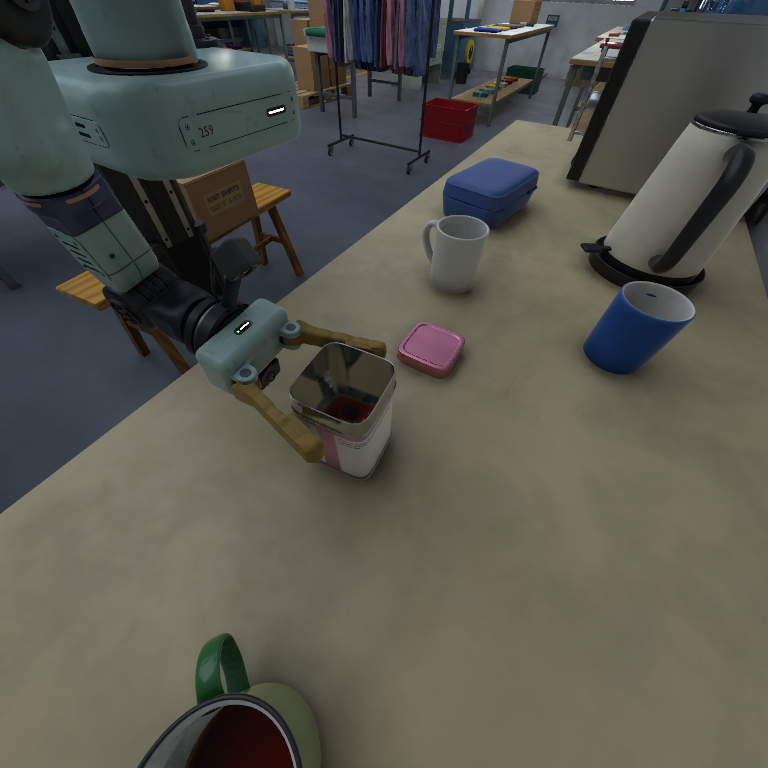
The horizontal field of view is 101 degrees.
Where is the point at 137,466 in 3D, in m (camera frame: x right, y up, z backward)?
(-0.260, -0.087, -0.329)

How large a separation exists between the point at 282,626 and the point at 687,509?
39.7 centimetres

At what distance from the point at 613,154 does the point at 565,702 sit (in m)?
1.02

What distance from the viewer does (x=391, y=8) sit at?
90.20 inches

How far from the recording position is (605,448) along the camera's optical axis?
1.160ft

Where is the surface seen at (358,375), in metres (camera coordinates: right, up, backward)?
(-0.026, 0.009, -0.314)

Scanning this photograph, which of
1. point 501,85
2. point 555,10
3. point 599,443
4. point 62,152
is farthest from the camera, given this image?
point 555,10

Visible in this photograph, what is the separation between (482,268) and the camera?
57.5cm

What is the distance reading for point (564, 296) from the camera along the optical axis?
20.78 inches

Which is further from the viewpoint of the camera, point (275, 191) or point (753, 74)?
point (275, 191)

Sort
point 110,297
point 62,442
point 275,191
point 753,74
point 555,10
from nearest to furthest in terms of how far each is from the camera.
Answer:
point 110,297, point 753,74, point 62,442, point 275,191, point 555,10

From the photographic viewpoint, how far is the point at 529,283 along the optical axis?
1.801ft

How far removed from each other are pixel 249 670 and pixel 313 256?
2189 millimetres

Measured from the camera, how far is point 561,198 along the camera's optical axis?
77.6cm

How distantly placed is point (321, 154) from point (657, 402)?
399.6 centimetres

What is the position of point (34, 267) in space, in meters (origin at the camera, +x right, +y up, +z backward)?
(-2.190, 0.730, -1.958)

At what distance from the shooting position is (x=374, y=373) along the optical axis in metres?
0.30

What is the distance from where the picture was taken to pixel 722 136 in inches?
15.77

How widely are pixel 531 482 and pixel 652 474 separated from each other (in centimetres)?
13.4

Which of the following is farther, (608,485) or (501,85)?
(501,85)

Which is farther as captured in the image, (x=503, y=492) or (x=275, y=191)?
(x=275, y=191)

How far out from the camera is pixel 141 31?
1.037 ft

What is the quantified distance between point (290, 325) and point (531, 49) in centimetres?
975.5
